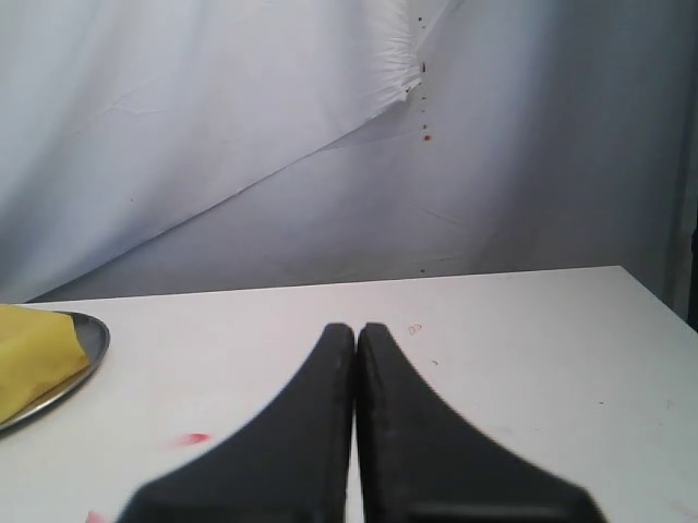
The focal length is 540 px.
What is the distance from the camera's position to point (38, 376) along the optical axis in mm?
527

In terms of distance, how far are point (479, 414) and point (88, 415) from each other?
0.356 m

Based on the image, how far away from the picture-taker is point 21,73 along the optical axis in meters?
0.785

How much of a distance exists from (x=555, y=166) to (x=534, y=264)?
0.548ft

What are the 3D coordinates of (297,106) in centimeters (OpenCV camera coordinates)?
(-7.5, -19.9, 80.3)

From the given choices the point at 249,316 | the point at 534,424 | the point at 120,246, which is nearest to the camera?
the point at 534,424

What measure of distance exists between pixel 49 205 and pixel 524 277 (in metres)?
0.747

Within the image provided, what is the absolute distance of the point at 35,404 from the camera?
511 millimetres

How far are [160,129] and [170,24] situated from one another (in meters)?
0.153

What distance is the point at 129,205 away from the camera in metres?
0.876

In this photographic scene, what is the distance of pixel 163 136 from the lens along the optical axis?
0.831 metres

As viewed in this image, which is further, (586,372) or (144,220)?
(144,220)

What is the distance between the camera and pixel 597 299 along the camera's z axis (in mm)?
657

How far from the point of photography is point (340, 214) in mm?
873

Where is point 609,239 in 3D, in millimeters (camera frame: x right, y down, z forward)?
(420, -1, 871)

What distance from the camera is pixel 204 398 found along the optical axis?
51.7 centimetres

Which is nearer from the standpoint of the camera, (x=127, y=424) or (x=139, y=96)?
(x=127, y=424)

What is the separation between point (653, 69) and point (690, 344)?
1.388ft

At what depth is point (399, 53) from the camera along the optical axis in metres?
0.768

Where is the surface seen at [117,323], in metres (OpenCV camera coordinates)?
(-0.288, 0.104, 0.677)

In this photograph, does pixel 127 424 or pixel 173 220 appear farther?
pixel 173 220

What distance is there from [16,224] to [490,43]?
79.3cm

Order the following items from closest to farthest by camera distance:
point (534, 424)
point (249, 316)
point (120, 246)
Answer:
point (534, 424)
point (249, 316)
point (120, 246)
